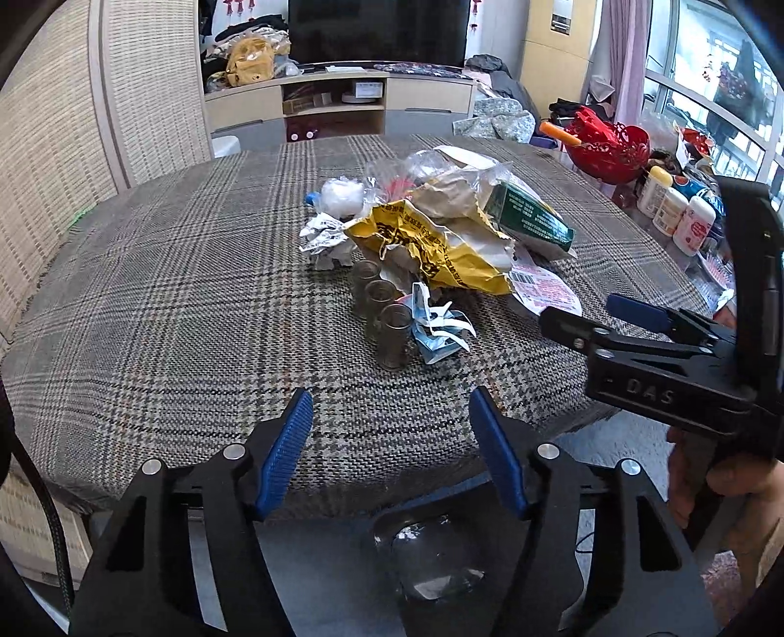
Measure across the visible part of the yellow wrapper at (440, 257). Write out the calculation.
True span ≈ 9.5 cm
Opposite edges: (370, 214), (500, 294)
Span in pixels = √((500 − 370)² + (294 − 214)²) = 153 px
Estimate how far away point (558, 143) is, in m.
1.308
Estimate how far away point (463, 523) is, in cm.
37.9
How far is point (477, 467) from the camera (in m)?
0.176
